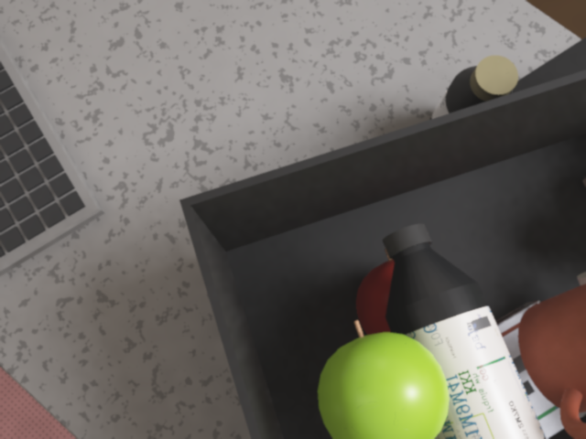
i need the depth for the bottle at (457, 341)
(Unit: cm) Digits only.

33.5

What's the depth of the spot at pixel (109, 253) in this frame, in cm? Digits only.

49.5

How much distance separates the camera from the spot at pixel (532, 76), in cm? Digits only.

52.6

